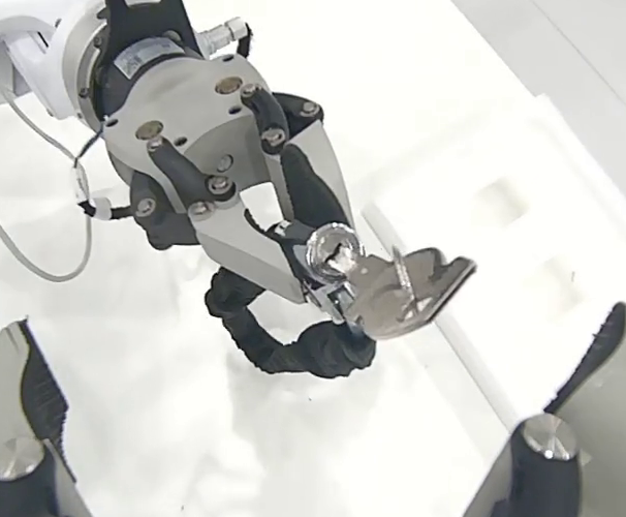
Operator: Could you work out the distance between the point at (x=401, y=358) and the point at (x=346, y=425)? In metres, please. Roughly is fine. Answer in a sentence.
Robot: Taking depth into account, the point at (x=401, y=358) and the point at (x=346, y=425) are 0.08 meters apart.
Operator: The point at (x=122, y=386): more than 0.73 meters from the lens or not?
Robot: No
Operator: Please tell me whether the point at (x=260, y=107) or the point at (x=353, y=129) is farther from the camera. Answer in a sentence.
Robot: Of the point at (x=260, y=107) and the point at (x=353, y=129), the more remote from the camera is the point at (x=353, y=129).
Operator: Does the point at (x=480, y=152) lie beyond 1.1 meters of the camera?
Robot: No
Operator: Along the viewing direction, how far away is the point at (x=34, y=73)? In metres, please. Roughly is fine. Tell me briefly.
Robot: The point at (x=34, y=73) sits 0.27 meters from the camera.
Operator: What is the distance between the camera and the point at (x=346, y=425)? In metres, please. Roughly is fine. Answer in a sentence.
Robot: The point at (x=346, y=425) lies at roughly 0.45 meters from the camera.
